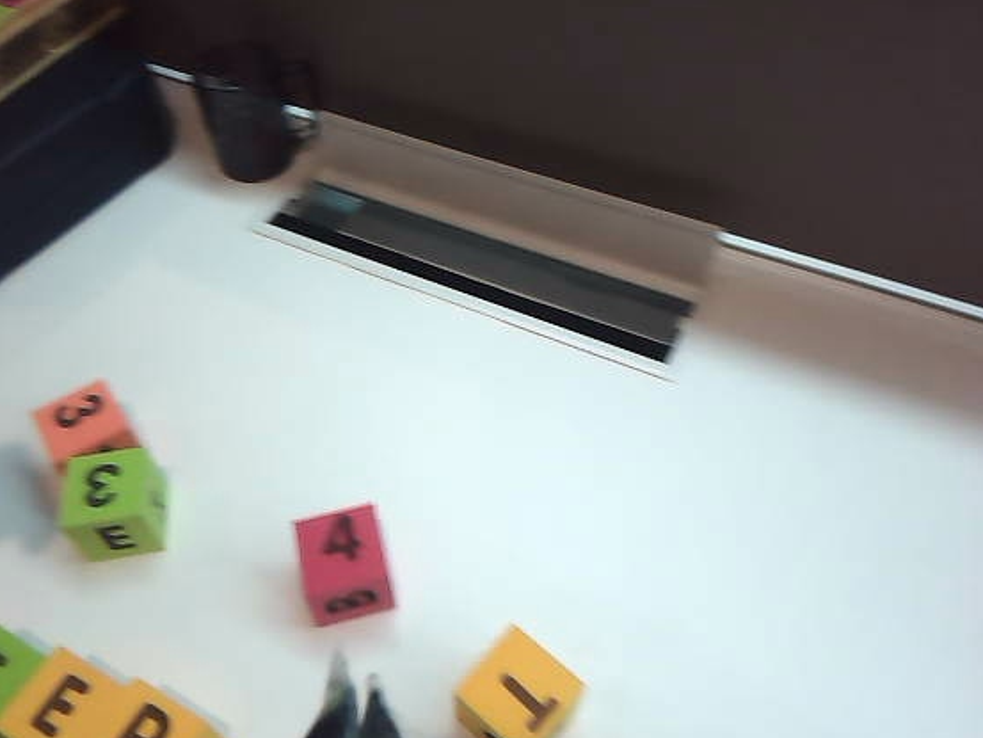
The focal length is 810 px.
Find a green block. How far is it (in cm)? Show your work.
Position in the image: (112, 502)
Opposite edges: (112, 450), (112, 557)
Size in pixels = 557 - 450 = 107 px
Physical size ≈ 7.0 cm
Depth = focal length · physical size / size in pixels = 810 · 7.0 / 107 = 53.0 cm
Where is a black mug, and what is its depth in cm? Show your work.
Position in the image: (247, 89)
Opposite edges: (206, 125), (317, 87)
Size in pixels = √((317 - 206)² + (125 - 87)²) = 117 px
Physical size ≈ 10.7 cm
Depth = focal length · physical size / size in pixels = 810 · 10.7 / 117 = 74.1 cm
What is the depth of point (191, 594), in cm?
51.9
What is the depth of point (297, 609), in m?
0.51
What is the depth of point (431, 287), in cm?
67.3
